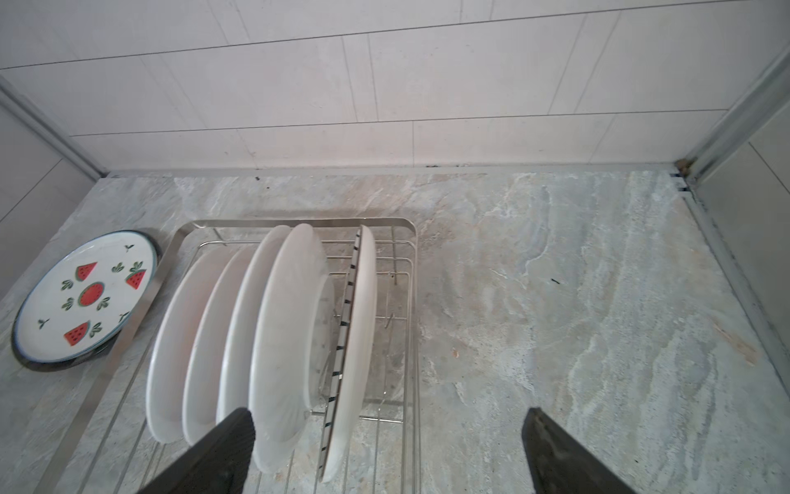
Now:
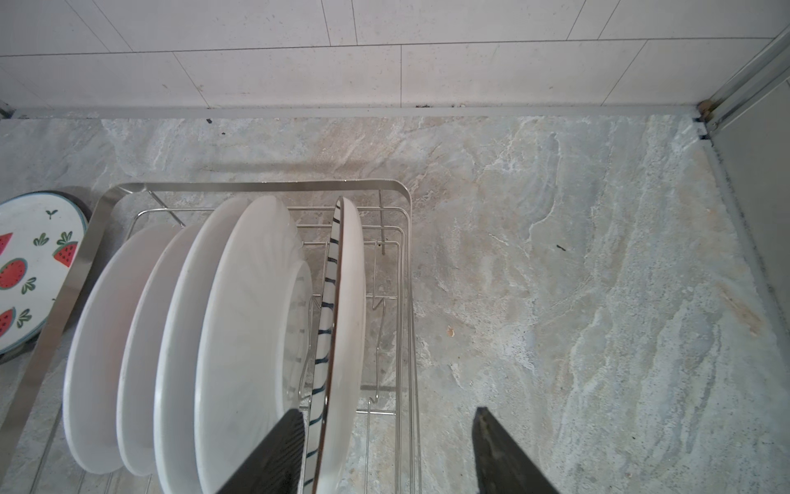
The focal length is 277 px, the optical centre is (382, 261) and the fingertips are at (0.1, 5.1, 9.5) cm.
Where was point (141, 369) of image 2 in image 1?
[204, 362]
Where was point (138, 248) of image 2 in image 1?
[207, 263]
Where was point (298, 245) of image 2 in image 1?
[326, 270]
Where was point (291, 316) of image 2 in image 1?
[315, 330]
